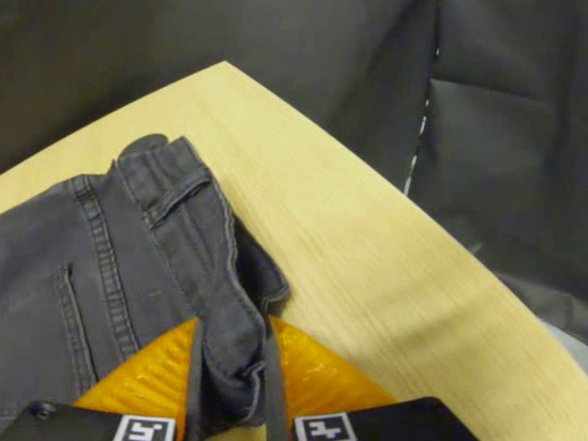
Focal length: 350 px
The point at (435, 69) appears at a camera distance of 57 centimetres.
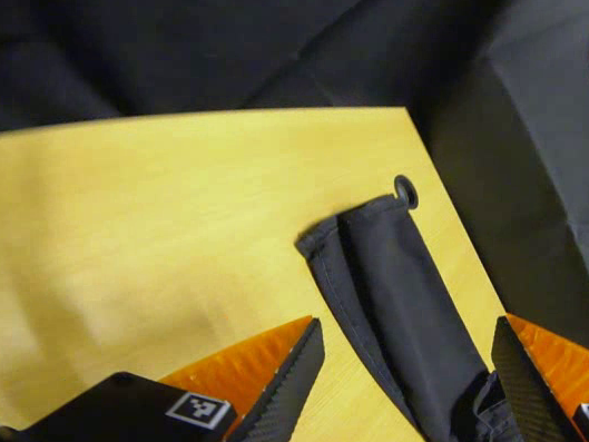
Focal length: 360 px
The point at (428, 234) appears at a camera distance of 49 centimetres.
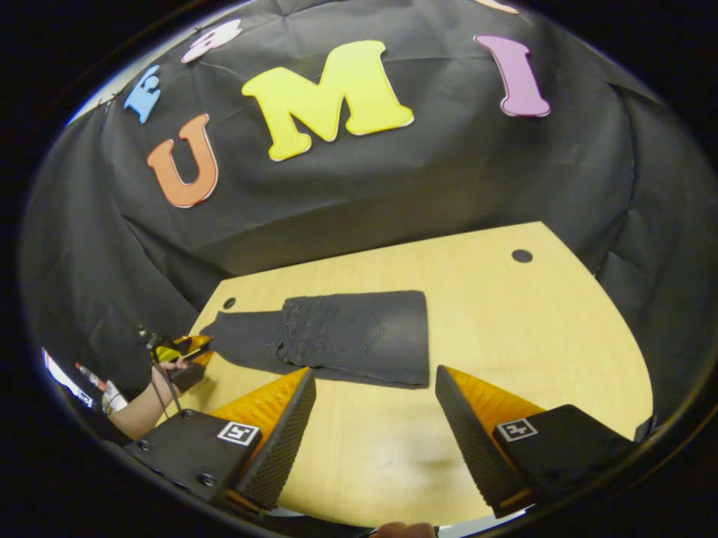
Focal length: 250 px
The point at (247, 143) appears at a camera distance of 48 centimetres.
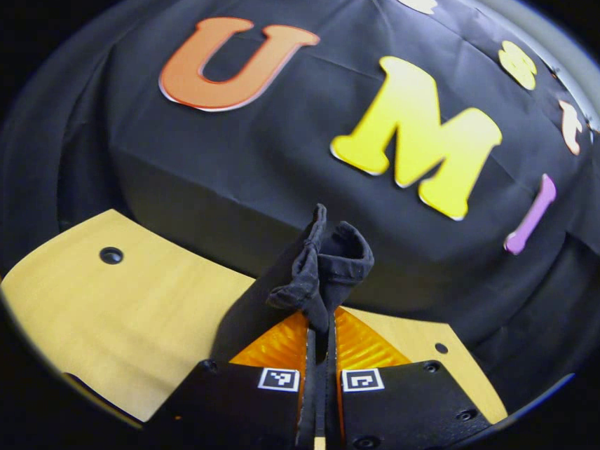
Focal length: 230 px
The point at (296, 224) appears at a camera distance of 46 centimetres.
